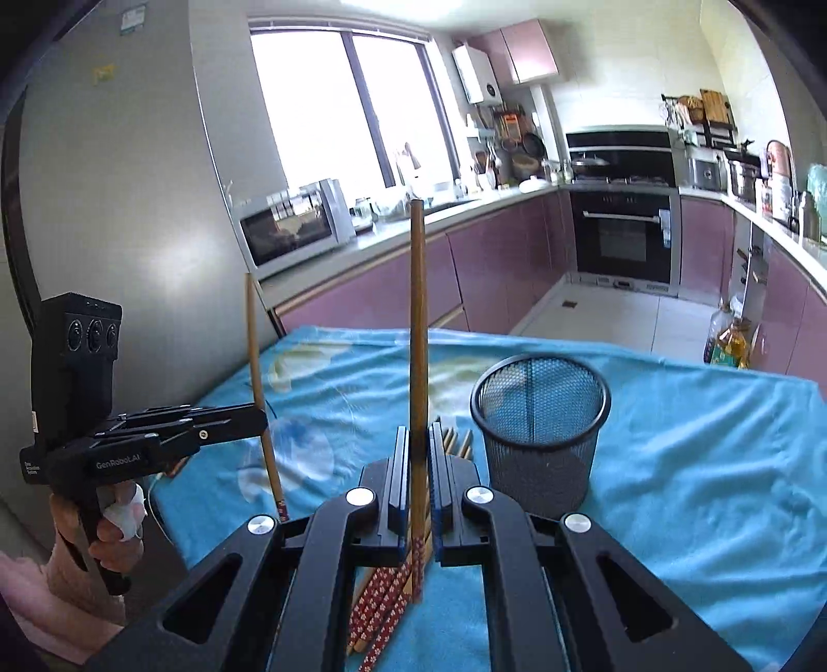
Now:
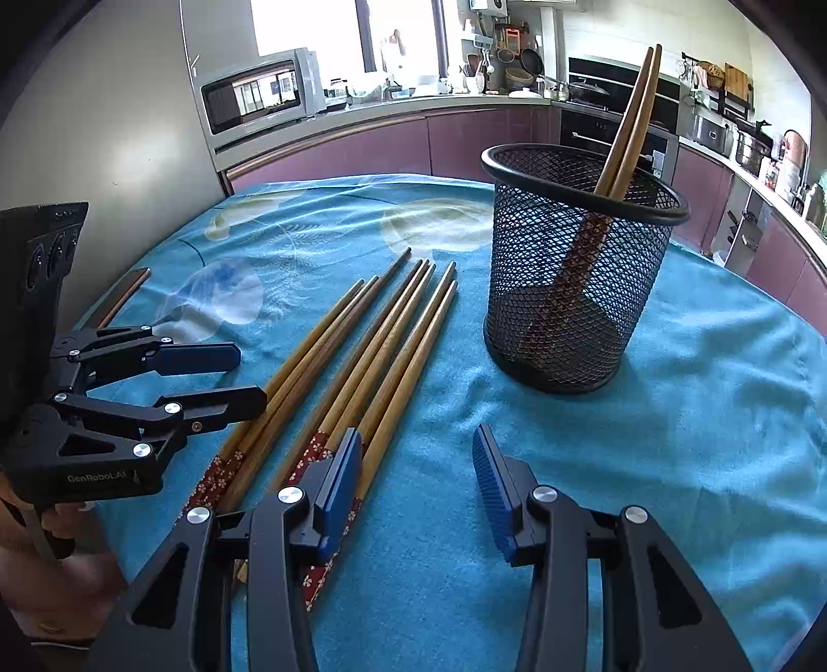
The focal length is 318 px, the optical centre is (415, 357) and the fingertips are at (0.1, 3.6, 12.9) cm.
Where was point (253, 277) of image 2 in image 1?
[321, 438]
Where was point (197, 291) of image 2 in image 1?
[276, 444]
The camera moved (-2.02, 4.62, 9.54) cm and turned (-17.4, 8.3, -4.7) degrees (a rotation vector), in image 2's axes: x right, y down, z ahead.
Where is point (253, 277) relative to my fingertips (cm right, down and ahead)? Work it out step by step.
Same point in image 1: (321, 438)
Lens distortion: too large to triangulate
Depth ≈ 24.3 cm
Right of the camera ≈ -14.0 cm
Down from the camera ≈ -6.9 cm
From the fingertips = (right, down, depth) − fingertips = (-14.0, -6.9, 24.3) − (0.1, 3.6, 12.9) = (-14.1, -10.5, 11.4) cm
Would closing now pinch that exact spot? no
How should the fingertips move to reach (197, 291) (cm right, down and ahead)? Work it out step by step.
Same point in image 1: (276, 444)
Lens distortion: too large to triangulate
Depth ≈ 24.7 cm
Right of the camera ≈ -20.8 cm
Down from the camera ≈ -6.3 cm
From the fingertips = (right, down, depth) − fingertips = (-20.8, -6.3, 24.7) − (0.1, 3.6, 12.9) = (-20.9, -9.9, 11.8) cm
Would closing now pinch that exact spot? no
